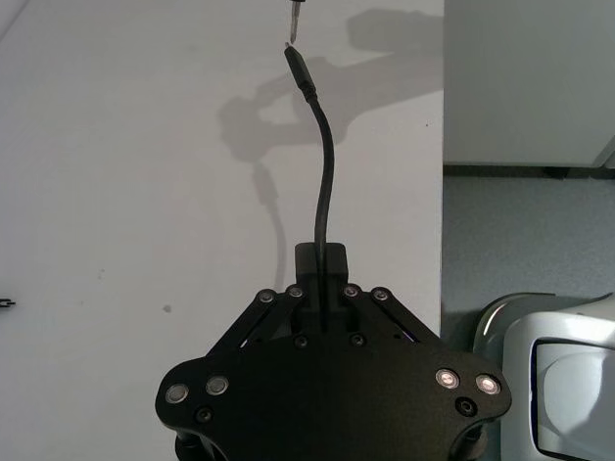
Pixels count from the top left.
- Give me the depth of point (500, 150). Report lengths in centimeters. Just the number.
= 105.0
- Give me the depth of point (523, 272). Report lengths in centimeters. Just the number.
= 104.4
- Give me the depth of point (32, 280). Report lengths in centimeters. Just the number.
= 26.7
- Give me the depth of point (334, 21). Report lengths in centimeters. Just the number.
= 45.3
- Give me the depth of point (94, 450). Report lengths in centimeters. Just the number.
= 20.5
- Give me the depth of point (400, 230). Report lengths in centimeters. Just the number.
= 28.4
